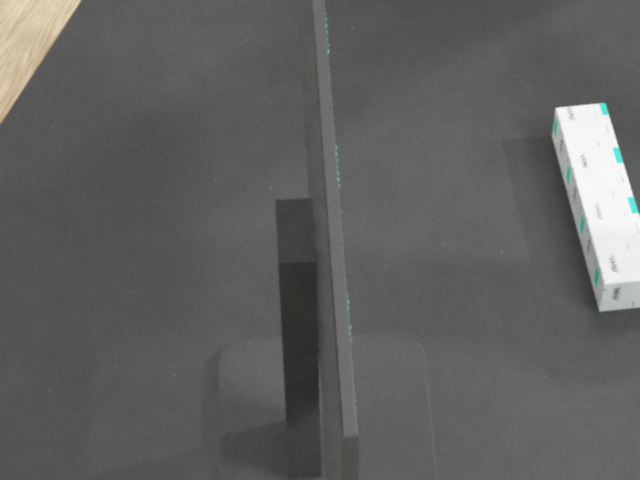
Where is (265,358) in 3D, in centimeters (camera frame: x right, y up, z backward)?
(-4.4, -9.6, -147.5)

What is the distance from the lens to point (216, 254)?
1.556 m

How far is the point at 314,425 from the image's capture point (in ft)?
4.417

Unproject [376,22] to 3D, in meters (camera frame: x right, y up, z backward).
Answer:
(0.054, 0.208, -1.732)

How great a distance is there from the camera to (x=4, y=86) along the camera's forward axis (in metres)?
2.565

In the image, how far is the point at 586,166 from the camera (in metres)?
1.562

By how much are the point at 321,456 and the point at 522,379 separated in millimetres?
181

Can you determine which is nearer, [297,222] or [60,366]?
[297,222]

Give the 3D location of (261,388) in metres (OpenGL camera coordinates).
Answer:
(-0.047, -0.119, -1.457)

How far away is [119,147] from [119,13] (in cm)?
17.3

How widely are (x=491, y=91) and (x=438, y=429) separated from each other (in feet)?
1.229

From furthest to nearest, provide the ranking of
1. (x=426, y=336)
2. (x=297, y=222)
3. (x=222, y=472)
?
(x=426, y=336) → (x=222, y=472) → (x=297, y=222)

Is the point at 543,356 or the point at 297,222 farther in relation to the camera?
the point at 543,356

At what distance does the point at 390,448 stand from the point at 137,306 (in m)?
0.256

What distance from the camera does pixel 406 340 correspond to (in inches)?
58.44

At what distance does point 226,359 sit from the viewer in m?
1.475

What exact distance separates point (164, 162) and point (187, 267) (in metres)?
0.122

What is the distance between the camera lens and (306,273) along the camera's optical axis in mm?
1203

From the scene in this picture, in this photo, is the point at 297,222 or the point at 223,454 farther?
the point at 223,454

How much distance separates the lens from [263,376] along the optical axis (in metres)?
1.464

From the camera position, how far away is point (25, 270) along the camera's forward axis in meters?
1.548

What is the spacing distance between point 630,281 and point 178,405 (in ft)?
1.253

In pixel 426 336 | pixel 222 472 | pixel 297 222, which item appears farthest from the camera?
pixel 426 336
